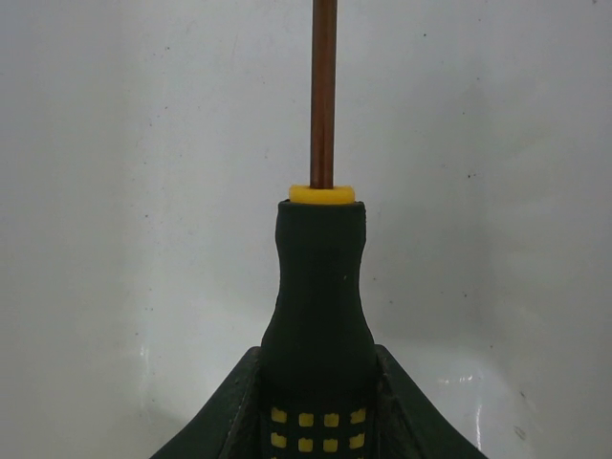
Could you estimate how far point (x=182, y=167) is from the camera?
about 6.0 in
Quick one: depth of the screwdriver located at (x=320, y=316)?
about 2.8 in
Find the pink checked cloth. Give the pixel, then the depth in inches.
I don't see a pink checked cloth.
